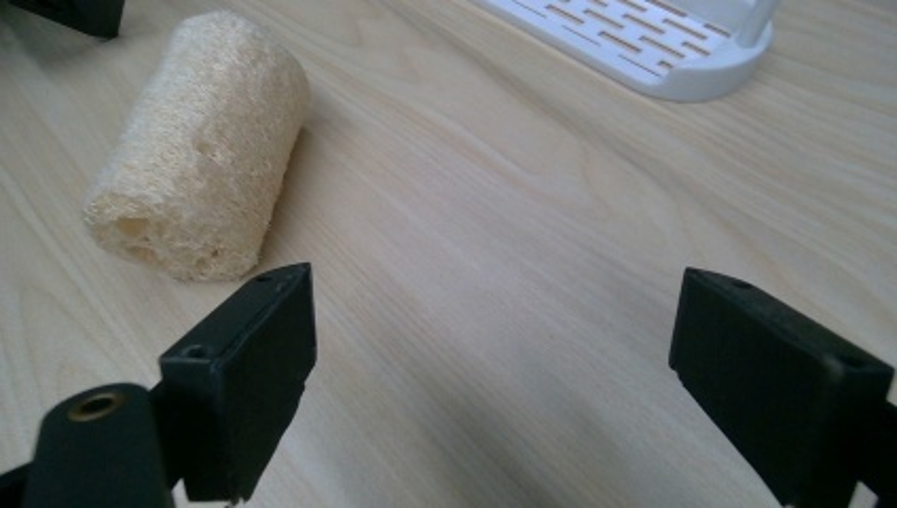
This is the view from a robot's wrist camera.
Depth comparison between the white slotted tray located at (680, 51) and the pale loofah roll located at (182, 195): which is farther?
the white slotted tray
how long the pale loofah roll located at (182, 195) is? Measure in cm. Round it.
9 cm
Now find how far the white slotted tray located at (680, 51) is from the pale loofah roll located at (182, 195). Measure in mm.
205 mm
